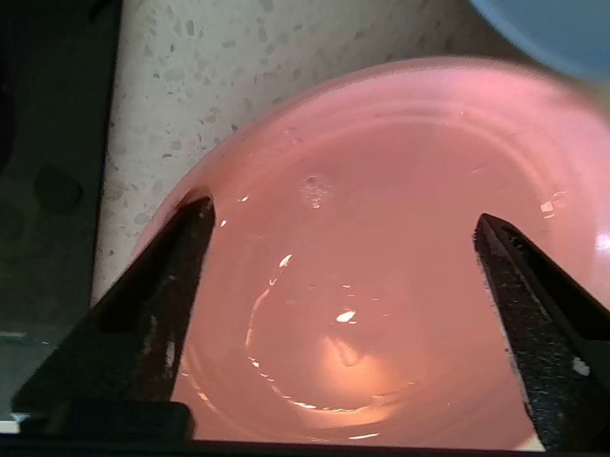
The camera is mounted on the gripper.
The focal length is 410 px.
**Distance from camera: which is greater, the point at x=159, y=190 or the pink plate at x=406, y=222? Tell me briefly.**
The pink plate at x=406, y=222, I'd say.

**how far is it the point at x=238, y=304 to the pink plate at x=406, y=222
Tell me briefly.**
About 2.8 in.

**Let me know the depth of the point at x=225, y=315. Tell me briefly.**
Looks like 6.1 in.

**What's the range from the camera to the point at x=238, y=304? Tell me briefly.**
It's about 6.1 in away.

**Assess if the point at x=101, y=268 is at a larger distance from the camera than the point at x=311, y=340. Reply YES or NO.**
NO

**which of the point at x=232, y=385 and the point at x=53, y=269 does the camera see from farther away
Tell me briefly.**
The point at x=232, y=385 sits farther back.

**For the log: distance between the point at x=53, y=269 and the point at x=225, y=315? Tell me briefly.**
I'd say 2.3 in.

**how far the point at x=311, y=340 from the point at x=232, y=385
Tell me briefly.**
Close to 1.4 in.

